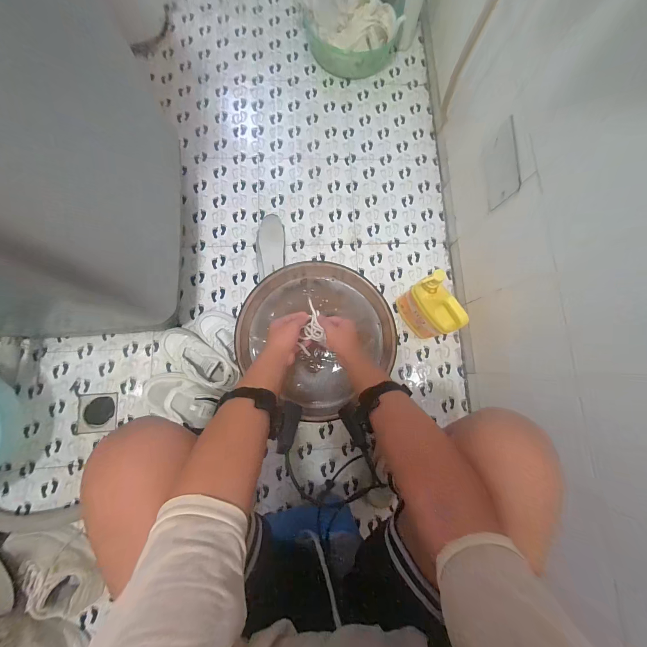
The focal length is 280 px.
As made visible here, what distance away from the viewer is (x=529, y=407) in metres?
0.62

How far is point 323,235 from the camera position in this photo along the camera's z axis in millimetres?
890

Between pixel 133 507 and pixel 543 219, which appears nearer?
pixel 133 507

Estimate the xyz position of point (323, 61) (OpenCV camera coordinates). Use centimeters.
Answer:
(0.1, -85.3, 92.4)

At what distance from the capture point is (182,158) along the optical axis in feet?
2.95

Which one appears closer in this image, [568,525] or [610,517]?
[610,517]

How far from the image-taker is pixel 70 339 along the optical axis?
2.593ft

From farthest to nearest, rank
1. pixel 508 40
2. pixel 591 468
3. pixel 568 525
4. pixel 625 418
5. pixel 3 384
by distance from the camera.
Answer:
pixel 3 384, pixel 508 40, pixel 568 525, pixel 591 468, pixel 625 418

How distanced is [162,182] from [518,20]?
0.84 meters

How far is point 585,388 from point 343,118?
100.6cm

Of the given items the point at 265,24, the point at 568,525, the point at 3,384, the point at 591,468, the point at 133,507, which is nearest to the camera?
the point at 133,507

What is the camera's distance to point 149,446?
0.948ft

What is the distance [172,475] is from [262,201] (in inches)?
31.85

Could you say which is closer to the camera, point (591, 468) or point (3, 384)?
point (591, 468)

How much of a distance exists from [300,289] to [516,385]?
0.55 metres

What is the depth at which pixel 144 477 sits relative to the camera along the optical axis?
28.0 cm

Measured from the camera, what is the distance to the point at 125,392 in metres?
0.78

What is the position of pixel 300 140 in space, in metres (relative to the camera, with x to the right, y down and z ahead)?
(-0.077, -0.602, 0.931)

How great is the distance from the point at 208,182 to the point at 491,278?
0.88 meters

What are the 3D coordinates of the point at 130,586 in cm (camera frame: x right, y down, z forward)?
(-14.6, 19.9, 21.2)

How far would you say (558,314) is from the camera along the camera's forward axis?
53.1 centimetres

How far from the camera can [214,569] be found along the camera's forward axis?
0.23m

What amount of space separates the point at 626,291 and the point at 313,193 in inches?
30.64
